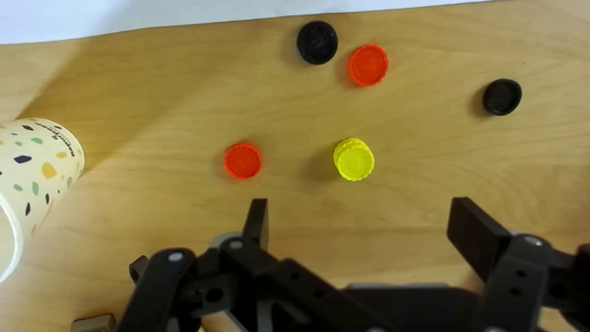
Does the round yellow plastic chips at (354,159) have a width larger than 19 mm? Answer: yes
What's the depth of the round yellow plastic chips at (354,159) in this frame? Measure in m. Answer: about 0.290 m
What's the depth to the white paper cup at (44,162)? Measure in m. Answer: about 0.221 m
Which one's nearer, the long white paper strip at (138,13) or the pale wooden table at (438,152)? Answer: the long white paper strip
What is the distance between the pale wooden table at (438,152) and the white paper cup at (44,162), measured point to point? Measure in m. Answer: about 0.311 m
